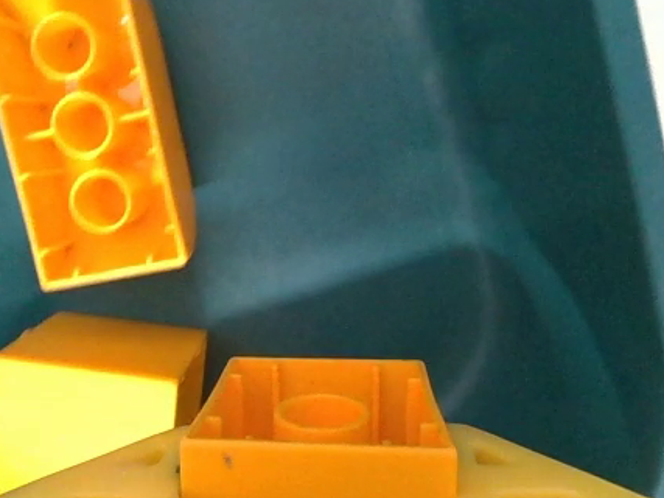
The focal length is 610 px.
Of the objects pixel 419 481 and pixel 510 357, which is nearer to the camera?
pixel 419 481

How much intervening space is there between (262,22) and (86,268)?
6.8cm

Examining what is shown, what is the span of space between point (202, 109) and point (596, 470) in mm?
110

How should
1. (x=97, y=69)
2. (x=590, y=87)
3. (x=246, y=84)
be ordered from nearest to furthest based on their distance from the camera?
(x=590, y=87)
(x=97, y=69)
(x=246, y=84)

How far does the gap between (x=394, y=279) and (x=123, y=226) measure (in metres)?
0.065

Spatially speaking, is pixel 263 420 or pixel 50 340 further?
pixel 50 340

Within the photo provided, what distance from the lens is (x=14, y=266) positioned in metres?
0.148

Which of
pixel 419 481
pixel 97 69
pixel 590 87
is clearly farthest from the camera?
pixel 97 69

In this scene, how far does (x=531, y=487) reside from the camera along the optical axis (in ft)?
0.237

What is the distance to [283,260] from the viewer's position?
150 millimetres

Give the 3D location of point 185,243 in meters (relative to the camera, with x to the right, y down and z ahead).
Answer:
(-0.031, -0.001, 0.128)

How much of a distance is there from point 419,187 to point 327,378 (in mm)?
65

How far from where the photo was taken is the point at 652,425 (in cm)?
9.5

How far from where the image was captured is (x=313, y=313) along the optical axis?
6.00 inches

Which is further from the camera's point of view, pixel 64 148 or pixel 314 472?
pixel 64 148

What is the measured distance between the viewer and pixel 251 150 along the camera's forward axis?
0.145 m

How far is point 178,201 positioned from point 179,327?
3.8 cm

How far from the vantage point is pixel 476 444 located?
84 millimetres

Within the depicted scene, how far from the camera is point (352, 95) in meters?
0.143

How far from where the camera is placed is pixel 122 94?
0.415 ft

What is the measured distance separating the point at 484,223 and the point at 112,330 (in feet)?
0.300

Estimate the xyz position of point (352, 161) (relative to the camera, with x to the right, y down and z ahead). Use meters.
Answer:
(0.005, -0.021, 0.146)

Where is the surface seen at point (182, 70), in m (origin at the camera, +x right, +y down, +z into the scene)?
(-0.035, -0.042, 0.141)
